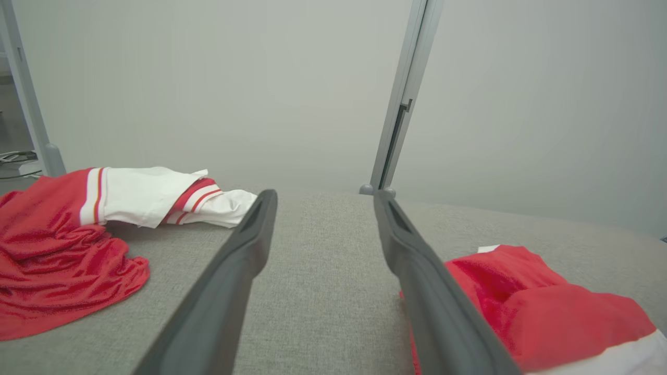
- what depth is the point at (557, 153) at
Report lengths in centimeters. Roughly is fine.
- 72 cm.
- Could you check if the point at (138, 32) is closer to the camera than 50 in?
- Yes.
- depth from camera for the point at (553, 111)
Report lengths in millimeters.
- 670 mm.
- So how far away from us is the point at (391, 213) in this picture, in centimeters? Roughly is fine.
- 9 cm.
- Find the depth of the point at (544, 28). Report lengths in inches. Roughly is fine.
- 23 in.
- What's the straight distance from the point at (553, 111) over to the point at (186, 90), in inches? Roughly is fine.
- 39 in.
